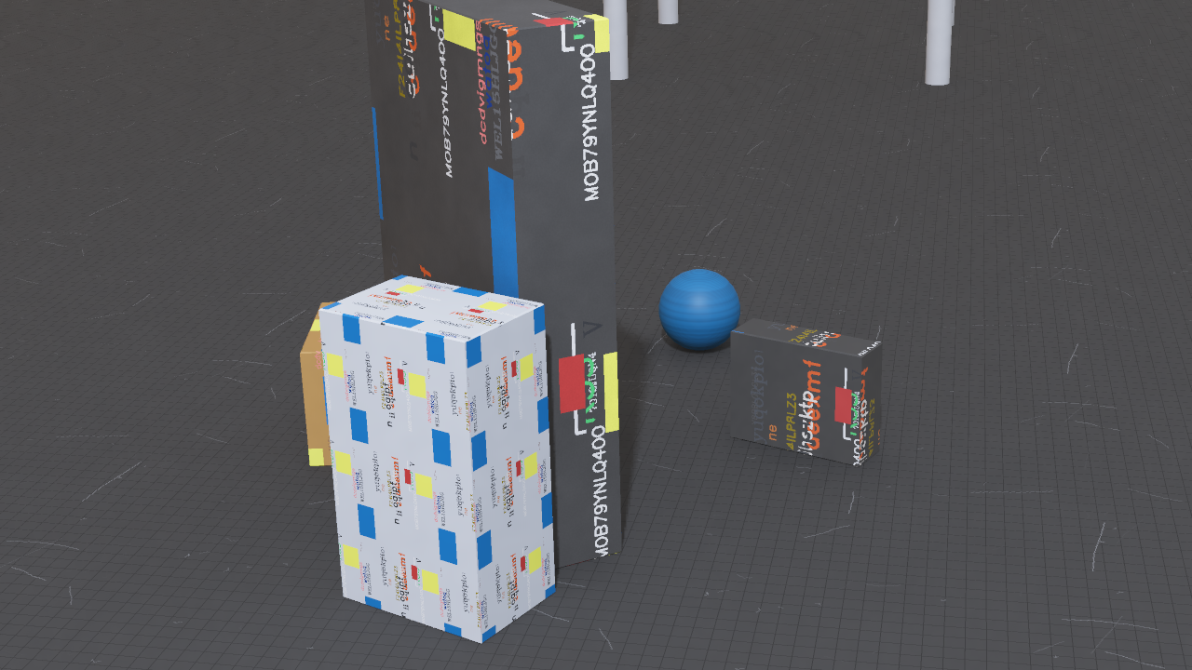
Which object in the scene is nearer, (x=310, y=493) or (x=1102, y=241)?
(x=310, y=493)

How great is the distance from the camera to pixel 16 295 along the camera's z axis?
138.0cm

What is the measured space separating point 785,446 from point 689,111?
0.928 metres

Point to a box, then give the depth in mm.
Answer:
(440, 453), 825 mm

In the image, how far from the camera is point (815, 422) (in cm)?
103.9

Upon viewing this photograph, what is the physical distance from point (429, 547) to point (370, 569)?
0.153 feet

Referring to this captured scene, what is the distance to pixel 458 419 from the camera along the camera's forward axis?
0.812 meters

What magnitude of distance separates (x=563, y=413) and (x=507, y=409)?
66 millimetres

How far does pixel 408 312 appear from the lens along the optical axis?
0.835m

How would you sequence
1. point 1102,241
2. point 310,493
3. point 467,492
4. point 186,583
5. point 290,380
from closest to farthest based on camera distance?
point 467,492, point 186,583, point 310,493, point 290,380, point 1102,241

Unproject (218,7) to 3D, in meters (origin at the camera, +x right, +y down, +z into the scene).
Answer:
(-0.580, -0.503, 2.684)

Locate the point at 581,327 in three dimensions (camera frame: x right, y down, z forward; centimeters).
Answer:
(-0.7, -0.4, 88.3)

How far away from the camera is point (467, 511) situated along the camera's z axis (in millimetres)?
827

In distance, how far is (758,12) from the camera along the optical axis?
8.251ft

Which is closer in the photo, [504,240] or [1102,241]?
[504,240]

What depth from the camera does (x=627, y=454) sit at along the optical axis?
105.8 centimetres

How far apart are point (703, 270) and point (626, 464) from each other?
0.703 feet

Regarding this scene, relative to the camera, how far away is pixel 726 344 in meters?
1.232
